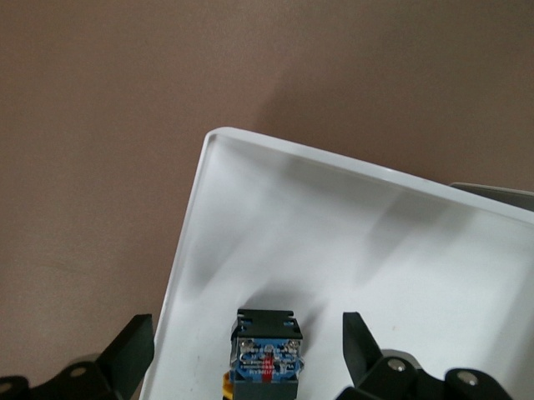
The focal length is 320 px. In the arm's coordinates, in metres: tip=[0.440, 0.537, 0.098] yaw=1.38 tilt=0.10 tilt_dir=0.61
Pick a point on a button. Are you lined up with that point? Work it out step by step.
Button: at (265, 357)
Where the gripper would land: (247, 299)
Error right in the picture: about 0.008 m
Error up in the picture: about -0.017 m
Picture right, in the arm's axes = (cos(yaw), sin(yaw)) = (cos(1.38), sin(1.38)) = (0.190, 0.982)
Picture up, in the arm's axes = (-sin(yaw), cos(yaw)) = (-0.982, 0.190)
Move = error right * picture right + error up * picture up = 0.008 * (0.190, 0.982) + (-0.017) * (-0.982, 0.190) = (0.018, 0.005) m
New position = tip + move = (0.440, 0.537) + (0.018, 0.005) = (0.458, 0.542) m
Length of the move = sqrt(0.018^2 + 0.005^2) = 0.019 m
Lined up (within 0.02 m)? 0.019 < 0.02, so yes
